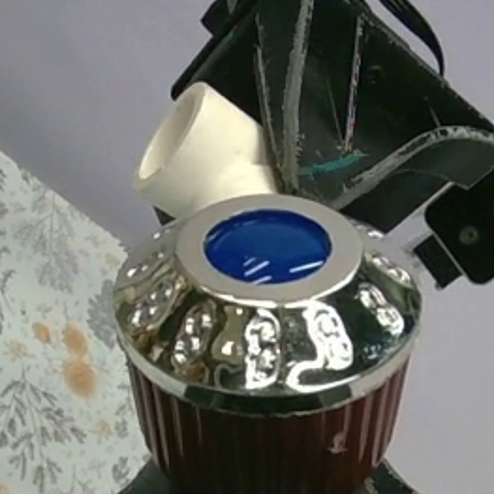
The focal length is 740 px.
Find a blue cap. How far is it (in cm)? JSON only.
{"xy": [258, 247], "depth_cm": 9.2}
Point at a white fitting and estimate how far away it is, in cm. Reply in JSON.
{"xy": [203, 158], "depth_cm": 18.1}
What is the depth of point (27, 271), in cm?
70.7
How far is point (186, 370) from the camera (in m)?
0.085
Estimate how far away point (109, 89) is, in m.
0.774
